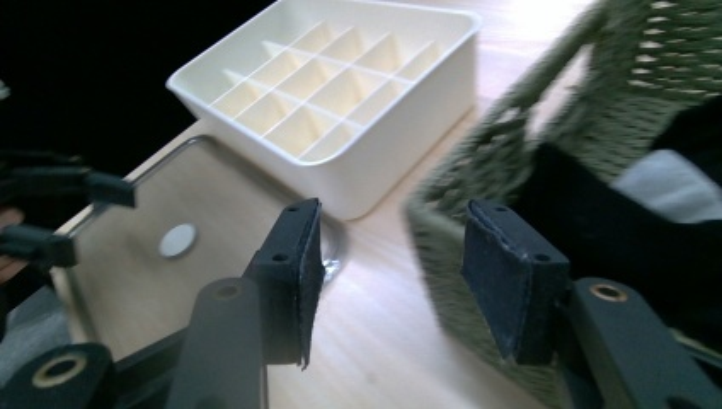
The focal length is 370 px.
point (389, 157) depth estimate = 283 mm
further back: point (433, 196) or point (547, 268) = point (433, 196)
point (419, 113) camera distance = 286 mm
